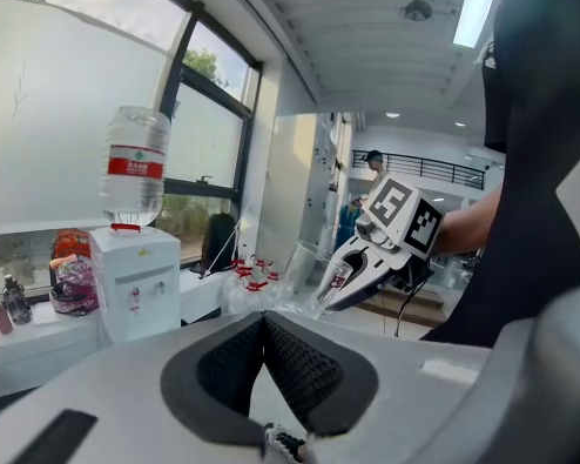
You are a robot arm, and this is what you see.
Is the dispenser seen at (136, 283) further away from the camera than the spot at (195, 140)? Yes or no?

no

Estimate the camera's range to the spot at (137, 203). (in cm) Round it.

Approximately 47 centimeters.

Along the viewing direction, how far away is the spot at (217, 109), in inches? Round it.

I'd estimate 49 inches.

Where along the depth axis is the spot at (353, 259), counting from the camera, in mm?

Its depth is about 263 millimeters.

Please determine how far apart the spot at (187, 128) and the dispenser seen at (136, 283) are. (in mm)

Looks like 1141 millimeters.

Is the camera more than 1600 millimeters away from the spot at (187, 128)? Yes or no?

no

